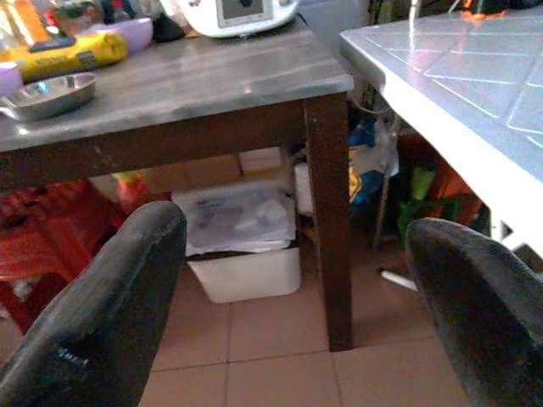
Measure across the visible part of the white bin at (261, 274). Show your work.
Real size ≈ 29.9 cm
Edges: (201, 282), (299, 270)
Size in pixels = √((299 - 201)² + (282 - 270)²) = 99 px
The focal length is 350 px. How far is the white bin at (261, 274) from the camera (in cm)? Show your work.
Depth = focal length × real size / size in pixels = 350 × 29.9 / 99 = 105.7 cm
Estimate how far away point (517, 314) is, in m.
0.061
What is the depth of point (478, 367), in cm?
7.1
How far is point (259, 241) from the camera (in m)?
0.924
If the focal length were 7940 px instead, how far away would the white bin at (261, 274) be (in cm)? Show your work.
Depth = focal length × real size / size in pixels = 7940 × 29.9 / 99 = 2398.0 cm
